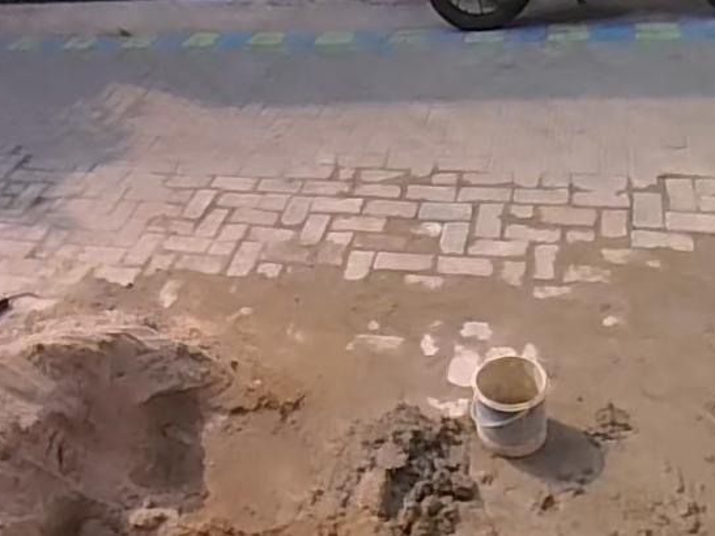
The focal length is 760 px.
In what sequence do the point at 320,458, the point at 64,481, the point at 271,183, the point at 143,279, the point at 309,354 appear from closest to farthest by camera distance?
the point at 64,481 → the point at 320,458 → the point at 309,354 → the point at 143,279 → the point at 271,183

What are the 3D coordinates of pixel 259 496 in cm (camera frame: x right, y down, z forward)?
(-23.9, 55.5, 185.2)

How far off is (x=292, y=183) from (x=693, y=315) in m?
1.393

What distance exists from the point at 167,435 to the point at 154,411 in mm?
71

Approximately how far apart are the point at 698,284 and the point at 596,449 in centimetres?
68.8

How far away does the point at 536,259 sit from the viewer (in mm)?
2385

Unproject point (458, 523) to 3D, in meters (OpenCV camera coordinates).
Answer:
(0.227, 0.579, 1.739)

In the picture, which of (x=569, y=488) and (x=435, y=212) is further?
(x=435, y=212)

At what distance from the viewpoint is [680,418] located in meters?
1.887

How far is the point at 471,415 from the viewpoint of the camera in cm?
194.2

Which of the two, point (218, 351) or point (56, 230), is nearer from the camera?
point (218, 351)

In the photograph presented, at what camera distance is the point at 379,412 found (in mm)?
2004

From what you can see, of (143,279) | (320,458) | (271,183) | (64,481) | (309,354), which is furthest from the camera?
(271,183)

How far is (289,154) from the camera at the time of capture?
2916 millimetres

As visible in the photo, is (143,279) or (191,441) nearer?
(191,441)

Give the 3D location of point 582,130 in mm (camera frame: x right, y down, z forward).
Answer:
(795, -488, 2734)

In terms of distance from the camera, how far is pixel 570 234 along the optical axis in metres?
2.442

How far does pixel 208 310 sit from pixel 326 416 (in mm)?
567

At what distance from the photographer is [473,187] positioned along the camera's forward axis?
8.841ft

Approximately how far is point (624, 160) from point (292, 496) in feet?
5.269

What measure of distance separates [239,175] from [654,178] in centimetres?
145.5

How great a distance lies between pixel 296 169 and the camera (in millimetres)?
2842

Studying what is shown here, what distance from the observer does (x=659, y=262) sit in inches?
91.34
